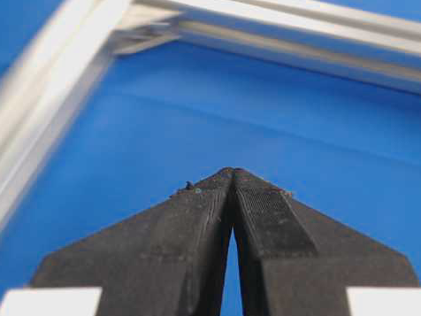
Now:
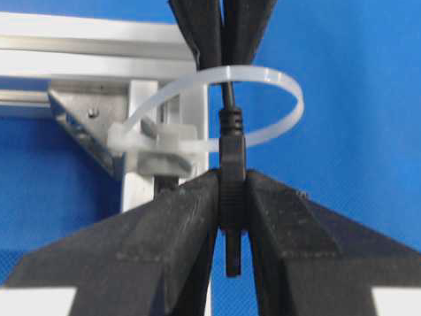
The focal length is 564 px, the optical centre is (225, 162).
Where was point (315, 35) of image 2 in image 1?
out of view
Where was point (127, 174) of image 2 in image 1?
out of view
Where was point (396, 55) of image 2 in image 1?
out of view
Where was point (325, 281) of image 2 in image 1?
on the gripper
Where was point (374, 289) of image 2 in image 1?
on the gripper
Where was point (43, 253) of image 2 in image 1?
on the gripper
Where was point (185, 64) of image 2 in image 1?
out of view
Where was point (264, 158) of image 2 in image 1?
out of view
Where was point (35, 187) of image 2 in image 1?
out of view
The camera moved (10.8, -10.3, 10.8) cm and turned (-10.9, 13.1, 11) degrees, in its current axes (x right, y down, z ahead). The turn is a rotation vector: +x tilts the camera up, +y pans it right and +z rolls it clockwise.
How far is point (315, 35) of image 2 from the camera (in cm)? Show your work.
Same point in image 1: out of view, so can't triangulate
Depth ≈ 27.7 cm
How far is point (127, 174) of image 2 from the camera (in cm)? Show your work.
Same point in image 1: out of view, so can't triangulate
Depth ≈ 19.4 cm
